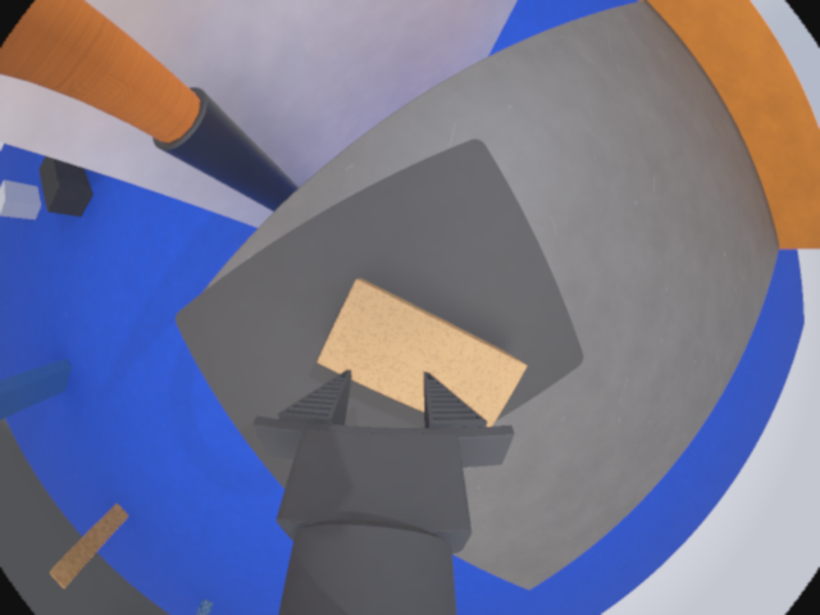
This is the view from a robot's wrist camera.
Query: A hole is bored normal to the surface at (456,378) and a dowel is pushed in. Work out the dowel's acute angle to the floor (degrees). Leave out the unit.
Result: 90
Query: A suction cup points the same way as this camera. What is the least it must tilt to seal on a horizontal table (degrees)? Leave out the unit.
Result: 7
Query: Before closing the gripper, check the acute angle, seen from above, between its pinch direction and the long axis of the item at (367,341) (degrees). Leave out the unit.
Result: 26
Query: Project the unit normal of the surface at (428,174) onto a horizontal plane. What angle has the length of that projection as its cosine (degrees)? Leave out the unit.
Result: 90
